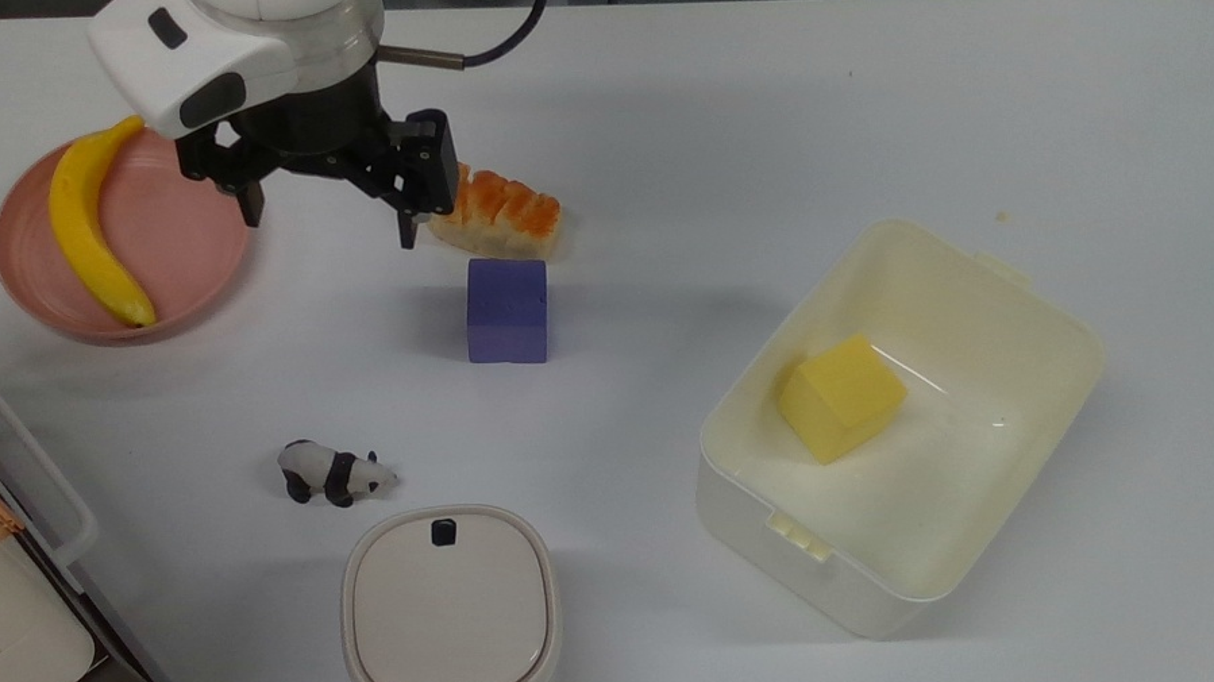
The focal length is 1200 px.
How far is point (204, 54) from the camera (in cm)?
51.8
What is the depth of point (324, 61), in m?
0.541
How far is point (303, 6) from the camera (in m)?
0.508
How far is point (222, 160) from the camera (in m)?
0.678
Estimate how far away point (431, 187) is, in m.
0.659
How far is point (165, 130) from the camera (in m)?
0.528
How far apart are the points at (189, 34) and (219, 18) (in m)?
0.017
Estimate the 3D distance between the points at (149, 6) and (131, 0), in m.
0.010
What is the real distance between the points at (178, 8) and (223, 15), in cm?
2.8
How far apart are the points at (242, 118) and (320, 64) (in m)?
0.078
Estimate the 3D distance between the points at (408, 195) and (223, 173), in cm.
10.6
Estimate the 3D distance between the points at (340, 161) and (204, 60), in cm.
12.5
